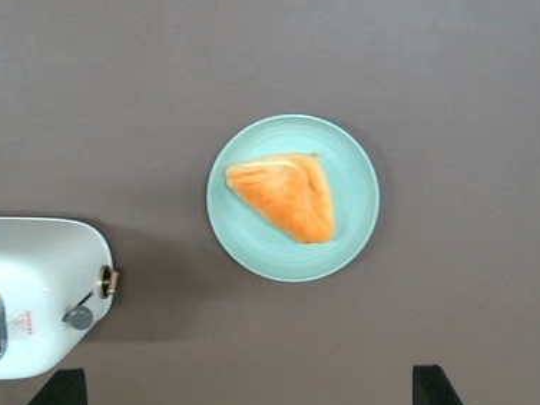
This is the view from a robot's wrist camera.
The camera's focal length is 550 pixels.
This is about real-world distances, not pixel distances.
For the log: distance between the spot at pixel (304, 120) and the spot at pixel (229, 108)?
8.9 centimetres
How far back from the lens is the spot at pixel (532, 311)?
68.1 centimetres
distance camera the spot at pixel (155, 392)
73.4 centimetres
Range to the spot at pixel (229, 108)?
65.0 centimetres
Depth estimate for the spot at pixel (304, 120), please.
64.0 centimetres
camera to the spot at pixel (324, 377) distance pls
71.5 centimetres
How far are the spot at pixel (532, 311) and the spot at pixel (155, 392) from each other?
49.0 centimetres
